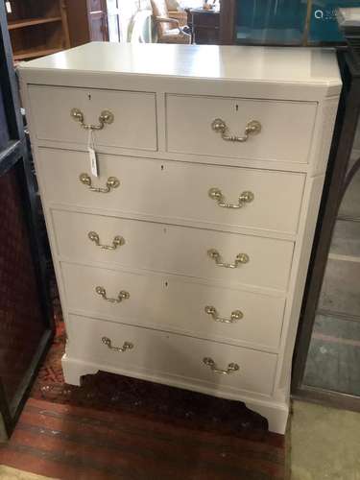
Work out how far the white paper price tag is from the camera's viewpoint. Use cm. No need to be exact. Don't use digits.
One hundred eighty-one centimetres.
I'd like the distance from the camera to the drawer front at <177, 189>. Use cm. No need to be exact. Don't use digits.
One hundred eighty-one centimetres.
Is the chest of drawers at less than 100 centimetres from the camera? Return a boolean.
False
What's the distance to the brass drawer handle at <233, 138> from the camera position, in cm? No need to be exact. Don't use digits.
One hundred sixty-nine centimetres.
What's the as-the-crow-flies distance from the white paper price tag at <92, 155> to the drawer front at <177, 189>, in cm? No need to be exact. Don't use digits.
Twenty-five centimetres.
What depth does the camera see the point at <343, 331> at, in cm? No need to be exact. Don't use digits.
Two hundred fifteen centimetres.
From the camera's point of view, is the point at <110, 137> or the point at <190, 334> farther away?
The point at <190, 334>.
